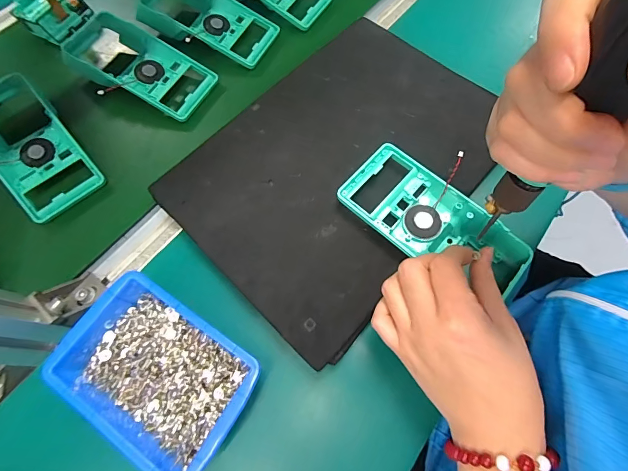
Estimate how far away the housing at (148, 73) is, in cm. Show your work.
Opposite edges: (74, 33), (202, 102)
Real span ~ 18.4 cm
Apparent span = sqrt((202 - 74)**2 + (102 - 33)**2) = 145 px
Focal length ~ 370 px
Distance = focal length * real span / apparent span = 370 * 18.4 / 145 = 47.0 cm
